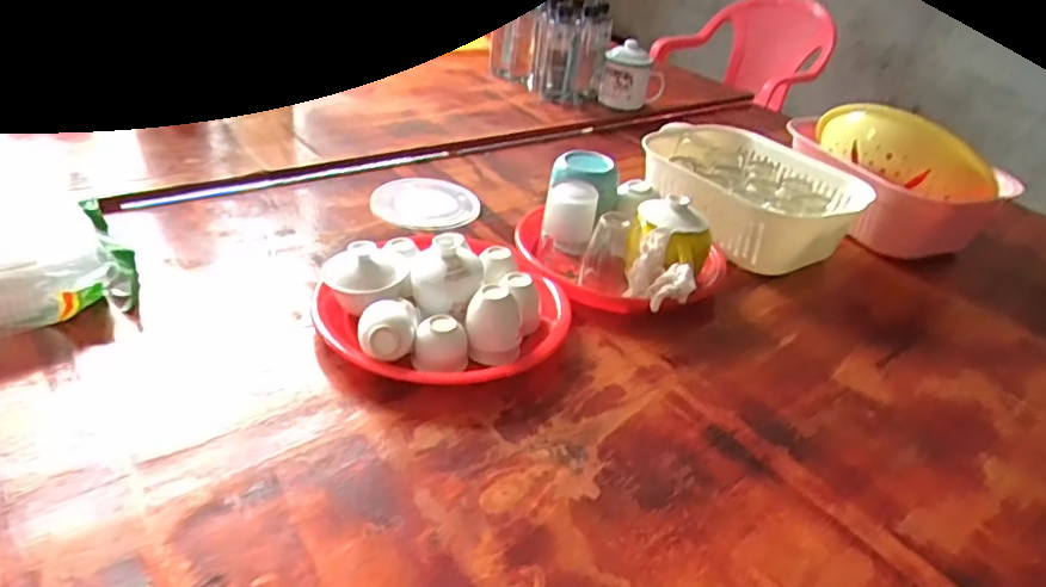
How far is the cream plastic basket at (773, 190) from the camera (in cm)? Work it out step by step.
Edges: (640, 141), (848, 232)
Physical span: about 30.2 cm
Apparent span = sqrt((848 - 640)^2 + (232 - 141)^2) = 227 px
Focal length: about 670 px
Distance = focal length * physical span / apparent span = 670 * 30.2 / 227 = 89.1 cm
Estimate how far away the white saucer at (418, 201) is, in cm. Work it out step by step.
Edges: (368, 204), (481, 204)
Physical span: about 14.8 cm
Apparent span = 481 - 368 = 113 px
Distance = focal length * physical span / apparent span = 670 * 14.8 / 113 = 87.8 cm
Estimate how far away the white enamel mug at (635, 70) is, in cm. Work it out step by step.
Edges: (630, 38), (630, 110)
Physical span: about 13.7 cm
Apparent span = 110 - 38 = 72 px
Distance = focal length * physical span / apparent span = 670 * 13.7 / 72 = 127.5 cm
